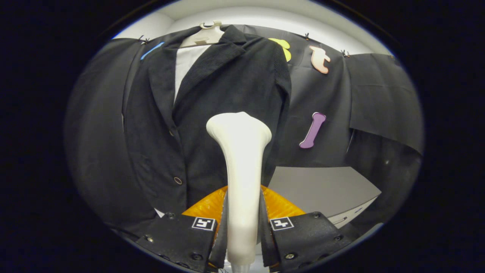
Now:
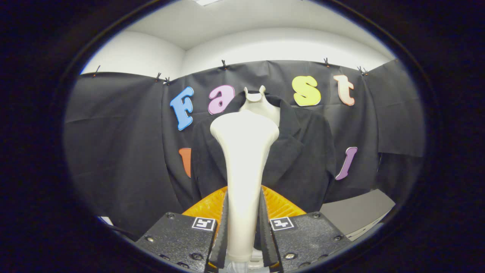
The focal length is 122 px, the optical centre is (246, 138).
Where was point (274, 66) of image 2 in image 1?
[250, 29]
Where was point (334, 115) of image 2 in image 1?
[303, 76]
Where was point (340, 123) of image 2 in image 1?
[308, 84]
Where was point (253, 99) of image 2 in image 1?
[206, 27]
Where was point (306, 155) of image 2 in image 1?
[242, 63]
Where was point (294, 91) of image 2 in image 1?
hidden
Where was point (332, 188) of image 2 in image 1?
[294, 156]
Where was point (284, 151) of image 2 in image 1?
[214, 55]
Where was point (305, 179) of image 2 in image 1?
[238, 90]
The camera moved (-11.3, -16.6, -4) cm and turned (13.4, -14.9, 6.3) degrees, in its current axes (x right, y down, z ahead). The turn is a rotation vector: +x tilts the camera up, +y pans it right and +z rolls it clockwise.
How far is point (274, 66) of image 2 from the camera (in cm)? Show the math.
Match in image 1: (250, 29)
Lens distortion: too large to triangulate
Depth ≈ 70.2 cm
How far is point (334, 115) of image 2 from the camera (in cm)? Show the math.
Match in image 1: (303, 76)
Lens distortion: too large to triangulate
Depth ≈ 60.6 cm
